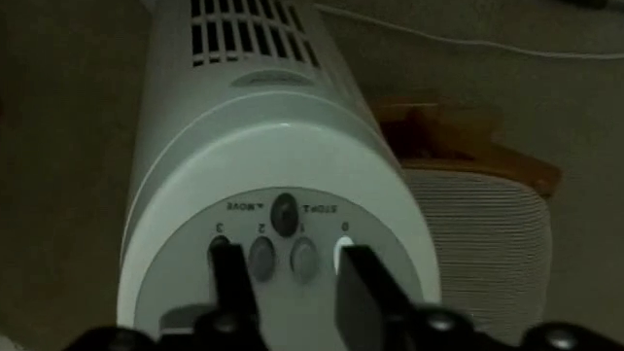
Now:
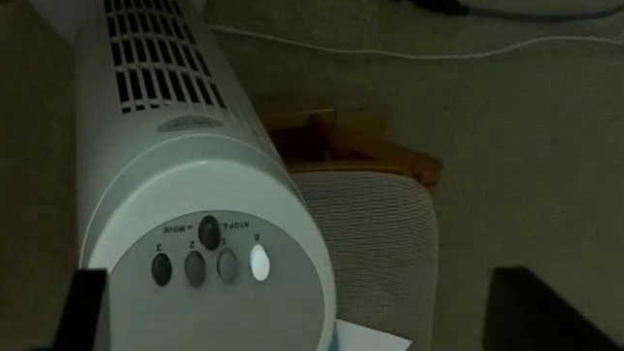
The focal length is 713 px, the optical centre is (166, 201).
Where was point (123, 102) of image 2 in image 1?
[196, 55]
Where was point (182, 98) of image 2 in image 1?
[266, 52]
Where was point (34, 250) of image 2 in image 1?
[98, 230]
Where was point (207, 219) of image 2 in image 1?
[283, 197]
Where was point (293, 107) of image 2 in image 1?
[391, 99]
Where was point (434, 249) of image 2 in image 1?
[547, 270]
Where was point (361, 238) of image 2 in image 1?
[460, 249]
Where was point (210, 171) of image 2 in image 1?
[293, 136]
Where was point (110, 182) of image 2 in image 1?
[167, 143]
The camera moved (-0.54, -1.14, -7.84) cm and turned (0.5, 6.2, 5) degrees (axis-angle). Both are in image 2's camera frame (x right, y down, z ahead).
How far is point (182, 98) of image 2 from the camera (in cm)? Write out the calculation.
Match in image 1: (266, 52)
Lens distortion: small
With the camera's turn undone = (266, 52) rotated by (-0.5, -6.2, -5) degrees = (175, 55)
Parallax in y = 55 - 98 = -43 px
Pixels from centre = 55 - 201 = -146 px
Depth = (focal length * move down - pixels from centre * move ahead) / parallax = (713 * (-1.14) - (-146) * (-7.84)) / (-43) = (-812.82 - 1144.64) / (-43) = -1957.46 / (-43) = 45.5 cm
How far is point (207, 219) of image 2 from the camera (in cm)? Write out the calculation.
Match in image 1: (283, 197)
Lens distortion: small
With the camera's turn undone = (283, 197) rotated by (-0.5, -6.2, -5) degrees = (204, 197)
Parallax in y = 197 - 219 = -22 px
Pixels from centre = 197 - 201 = -4 px
Depth = (focal length * move down - pixels from centre * move ahead) / parallax = (713 * (-1.14) - (-4) * (-7.84)) / (-22) = (-812.82 - 31.36) / (-22) = -844.18 / (-22) = 38.4 cm
